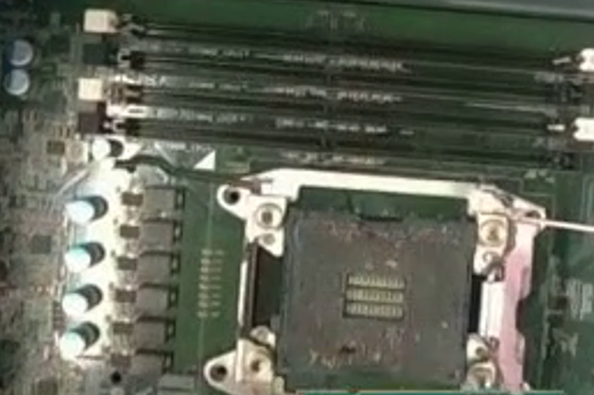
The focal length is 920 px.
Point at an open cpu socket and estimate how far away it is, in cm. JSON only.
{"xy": [375, 294], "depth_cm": 28.7}
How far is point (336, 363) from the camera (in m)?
0.287
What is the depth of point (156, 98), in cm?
28.5
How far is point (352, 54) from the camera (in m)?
0.287
